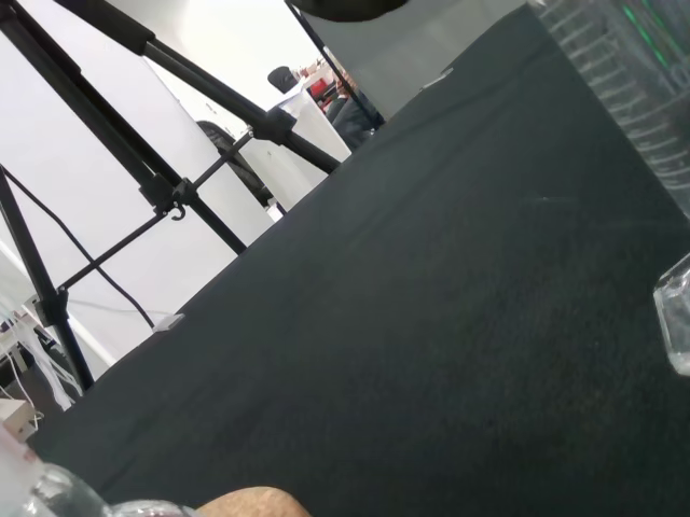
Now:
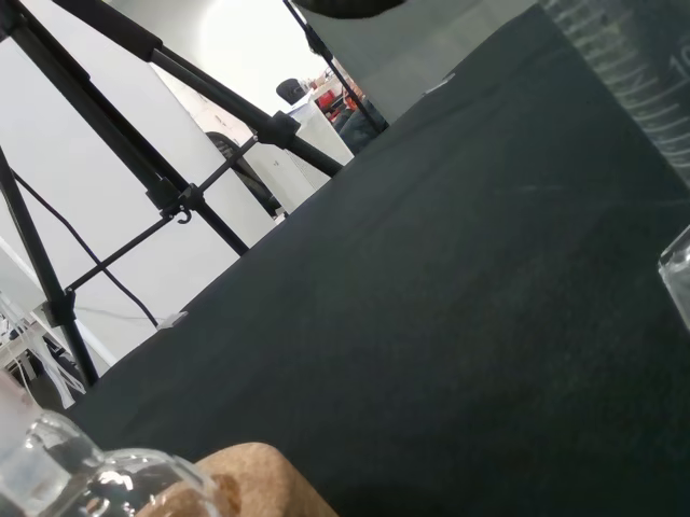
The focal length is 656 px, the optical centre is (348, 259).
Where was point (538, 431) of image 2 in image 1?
[571, 478]
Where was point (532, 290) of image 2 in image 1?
[552, 315]
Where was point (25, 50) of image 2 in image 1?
[14, 42]
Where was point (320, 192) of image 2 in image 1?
[318, 190]
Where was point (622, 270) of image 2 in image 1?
[651, 299]
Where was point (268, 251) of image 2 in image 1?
[266, 253]
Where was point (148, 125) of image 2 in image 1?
[139, 116]
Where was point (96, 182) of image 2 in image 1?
[86, 174]
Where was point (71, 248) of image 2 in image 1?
[63, 244]
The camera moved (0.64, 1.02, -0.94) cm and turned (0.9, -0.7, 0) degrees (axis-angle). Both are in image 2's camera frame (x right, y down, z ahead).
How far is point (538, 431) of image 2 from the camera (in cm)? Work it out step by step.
In image 1: (571, 478)
Lens distortion: small
Without the rotation = (571, 478) rotated by (-0.9, 0.7, 0) degrees = (581, 490)
Parallax in y = 490 - 431 = 59 px
Pixels from centre = 490 - 259 = 231 px
Depth = (focal length * move down - pixels from centre * move ahead) / parallax = (656 * 1.02 - 231 * (-0.94)) / 59 = (669.12 - (-217.14)) / 59 = 886.26 / 59 = 15.0 cm
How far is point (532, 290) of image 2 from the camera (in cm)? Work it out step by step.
In image 1: (552, 315)
Lens distortion: small
Without the rotation = (552, 315) rotated by (-0.9, 0.7, 0) degrees = (561, 326)
Parallax in y = 326 - 290 = 36 px
Pixels from centre = 326 - 259 = 67 px
Depth = (focal length * move down - pixels from centre * move ahead) / parallax = (656 * 1.02 - 67 * (-0.94)) / 36 = (669.12 - (-62.98)) / 36 = 732.1 / 36 = 20.3 cm
